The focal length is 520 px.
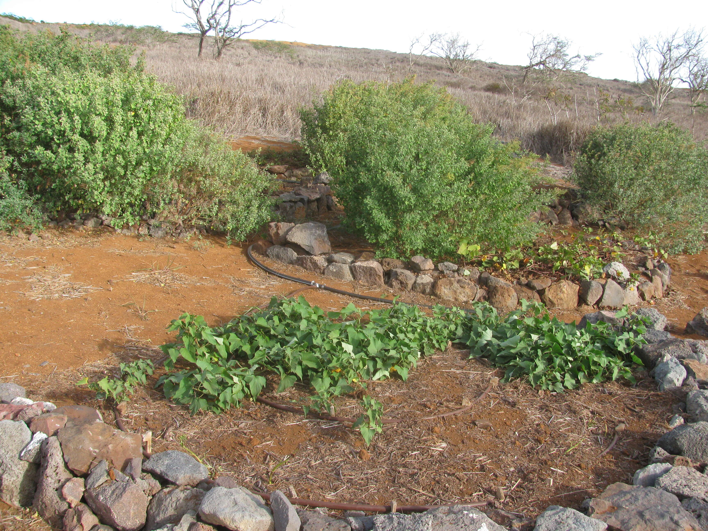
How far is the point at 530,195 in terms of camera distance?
5.99 meters

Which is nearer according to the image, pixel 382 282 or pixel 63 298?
pixel 63 298

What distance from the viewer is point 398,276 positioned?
5363mm

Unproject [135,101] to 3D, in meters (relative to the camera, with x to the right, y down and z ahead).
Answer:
(-2.39, -1.79, 5.65)

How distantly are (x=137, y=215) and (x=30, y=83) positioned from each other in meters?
1.75

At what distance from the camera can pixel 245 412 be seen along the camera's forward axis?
301 centimetres

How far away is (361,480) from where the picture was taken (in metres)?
2.52

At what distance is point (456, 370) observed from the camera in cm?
359

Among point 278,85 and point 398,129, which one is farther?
point 278,85

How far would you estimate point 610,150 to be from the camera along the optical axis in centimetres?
726

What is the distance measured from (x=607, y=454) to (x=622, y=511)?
58 cm

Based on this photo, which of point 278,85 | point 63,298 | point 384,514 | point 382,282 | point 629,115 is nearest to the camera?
point 384,514

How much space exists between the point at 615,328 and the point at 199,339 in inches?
124

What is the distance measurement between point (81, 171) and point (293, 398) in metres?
3.68

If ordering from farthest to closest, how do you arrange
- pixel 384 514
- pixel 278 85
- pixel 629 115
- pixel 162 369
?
pixel 629 115 → pixel 278 85 → pixel 162 369 → pixel 384 514

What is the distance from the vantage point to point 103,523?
2281 mm

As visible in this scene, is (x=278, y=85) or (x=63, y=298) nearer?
(x=63, y=298)

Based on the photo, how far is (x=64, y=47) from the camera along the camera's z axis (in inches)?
267

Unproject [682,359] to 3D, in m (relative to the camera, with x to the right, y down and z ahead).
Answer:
(2.29, 0.65, 3.60)

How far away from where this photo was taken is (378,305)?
4867 mm

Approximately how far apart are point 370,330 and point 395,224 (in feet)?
7.76

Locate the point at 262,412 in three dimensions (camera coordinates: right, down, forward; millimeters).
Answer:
(-535, 858, 3018)

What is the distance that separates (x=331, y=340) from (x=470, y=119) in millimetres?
5750
